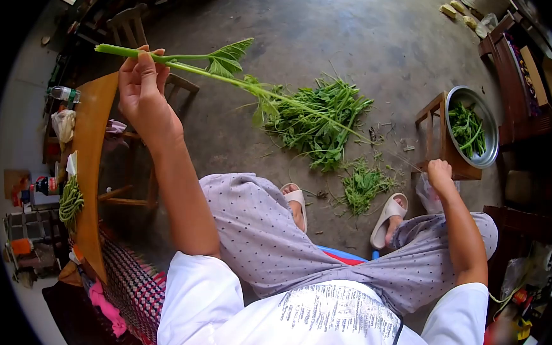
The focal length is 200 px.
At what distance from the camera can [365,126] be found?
29.53 inches

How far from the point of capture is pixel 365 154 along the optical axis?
0.762 m

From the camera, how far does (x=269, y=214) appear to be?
41.2 centimetres

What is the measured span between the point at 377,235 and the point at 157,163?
0.762 metres

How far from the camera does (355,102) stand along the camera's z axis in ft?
2.393

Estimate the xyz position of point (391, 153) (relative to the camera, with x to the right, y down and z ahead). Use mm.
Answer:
(483, -82, 718)

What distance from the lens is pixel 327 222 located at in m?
0.773

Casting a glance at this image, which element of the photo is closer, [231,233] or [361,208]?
[231,233]

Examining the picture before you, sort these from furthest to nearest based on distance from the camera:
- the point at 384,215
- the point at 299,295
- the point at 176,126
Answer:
the point at 384,215, the point at 299,295, the point at 176,126

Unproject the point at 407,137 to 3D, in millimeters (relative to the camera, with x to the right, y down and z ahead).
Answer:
(571, -158, 707)

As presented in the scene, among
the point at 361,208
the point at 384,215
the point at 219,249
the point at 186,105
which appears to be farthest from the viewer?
the point at 186,105

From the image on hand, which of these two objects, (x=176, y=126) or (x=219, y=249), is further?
(x=219, y=249)

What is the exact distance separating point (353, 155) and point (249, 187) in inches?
21.37

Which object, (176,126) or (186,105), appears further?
(186,105)

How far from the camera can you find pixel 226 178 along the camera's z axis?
37.7 centimetres

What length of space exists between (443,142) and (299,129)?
1.810ft

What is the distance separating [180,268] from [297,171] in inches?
25.25

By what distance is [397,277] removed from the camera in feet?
1.059

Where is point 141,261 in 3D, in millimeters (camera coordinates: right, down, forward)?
(-848, 538, 909)

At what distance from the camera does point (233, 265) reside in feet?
1.208

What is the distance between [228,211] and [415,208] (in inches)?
30.04

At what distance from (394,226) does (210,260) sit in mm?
622

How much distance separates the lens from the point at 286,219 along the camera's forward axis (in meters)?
0.446
